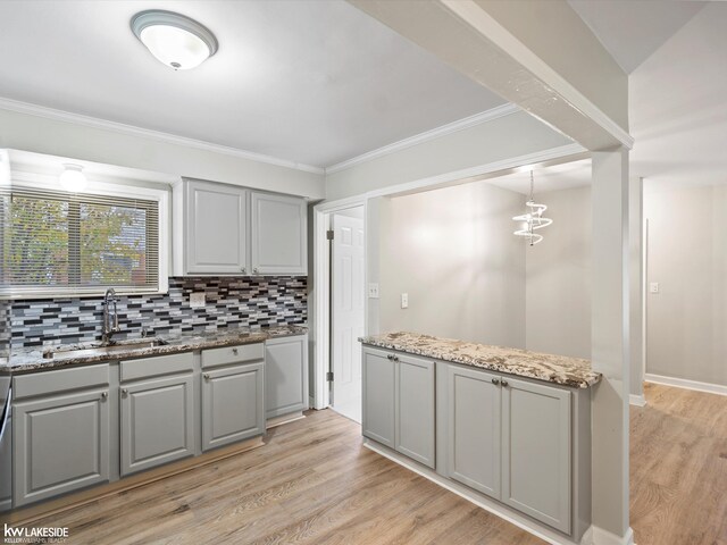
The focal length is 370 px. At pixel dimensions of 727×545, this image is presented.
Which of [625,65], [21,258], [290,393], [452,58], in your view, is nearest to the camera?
[452,58]

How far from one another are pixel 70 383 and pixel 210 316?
4.04ft

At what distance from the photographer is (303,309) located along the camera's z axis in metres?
3.97

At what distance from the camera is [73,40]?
1665 mm

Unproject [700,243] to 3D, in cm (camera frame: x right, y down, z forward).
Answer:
(396, -34, 439)

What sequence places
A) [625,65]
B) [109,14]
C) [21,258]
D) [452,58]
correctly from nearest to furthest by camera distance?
[452,58] → [109,14] → [625,65] → [21,258]

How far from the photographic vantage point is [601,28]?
5.15ft

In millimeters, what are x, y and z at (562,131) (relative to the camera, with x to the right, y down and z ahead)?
(878, -623, 1646)

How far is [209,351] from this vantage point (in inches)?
109

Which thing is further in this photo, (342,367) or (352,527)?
(342,367)

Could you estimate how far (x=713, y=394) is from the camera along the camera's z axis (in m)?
4.29

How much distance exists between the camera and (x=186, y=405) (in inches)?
104

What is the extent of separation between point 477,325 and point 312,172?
7.95 feet

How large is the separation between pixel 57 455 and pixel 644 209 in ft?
20.5

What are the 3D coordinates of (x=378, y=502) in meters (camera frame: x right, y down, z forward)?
(0.09, 1.41, 2.30)

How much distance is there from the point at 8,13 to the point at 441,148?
7.70 feet

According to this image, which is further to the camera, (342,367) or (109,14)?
(342,367)

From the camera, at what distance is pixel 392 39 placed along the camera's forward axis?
1.66 meters

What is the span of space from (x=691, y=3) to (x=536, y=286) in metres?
3.89

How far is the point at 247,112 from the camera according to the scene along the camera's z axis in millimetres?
2451

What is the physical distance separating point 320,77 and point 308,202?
196 cm

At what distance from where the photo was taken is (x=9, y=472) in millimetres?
1152

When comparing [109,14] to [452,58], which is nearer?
[452,58]
